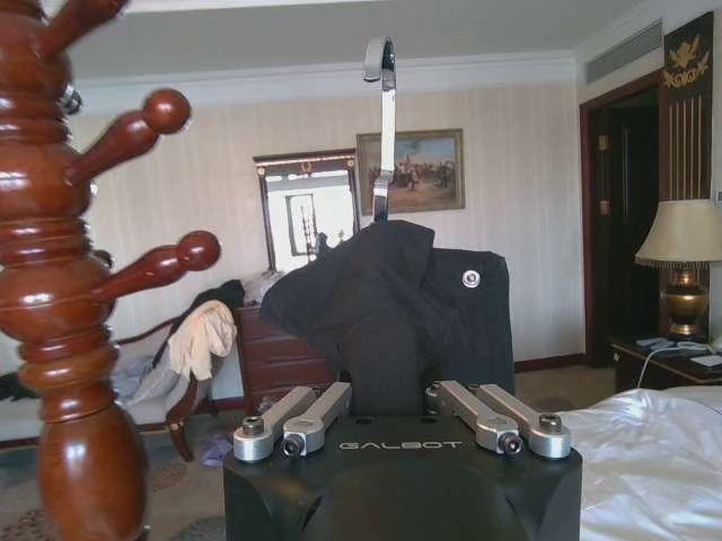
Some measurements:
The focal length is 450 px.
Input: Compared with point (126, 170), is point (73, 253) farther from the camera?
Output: no
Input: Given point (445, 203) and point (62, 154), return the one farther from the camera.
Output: point (445, 203)
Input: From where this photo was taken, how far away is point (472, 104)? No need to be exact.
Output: about 11 feet
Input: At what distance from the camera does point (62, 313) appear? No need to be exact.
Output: about 1 foot
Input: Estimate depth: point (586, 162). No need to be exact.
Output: about 11 feet
